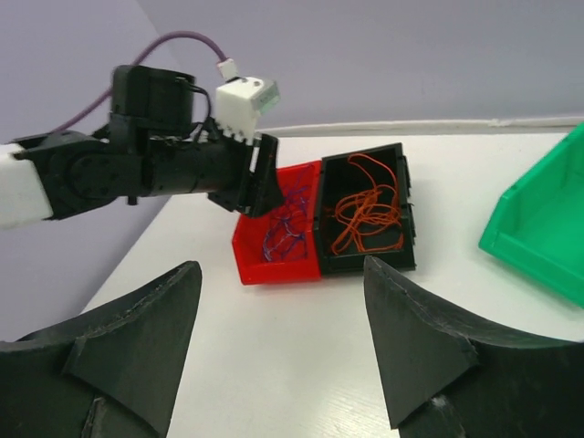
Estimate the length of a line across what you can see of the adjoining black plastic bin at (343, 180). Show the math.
Real span: about 11.8 cm
Edge pixels: (315, 215), (409, 206)
Span in the image = sqrt((409 - 315)^2 + (215 - 206)^2) = 94 px
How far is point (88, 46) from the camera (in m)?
0.65
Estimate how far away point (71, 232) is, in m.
0.66
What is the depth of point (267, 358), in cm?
45.6
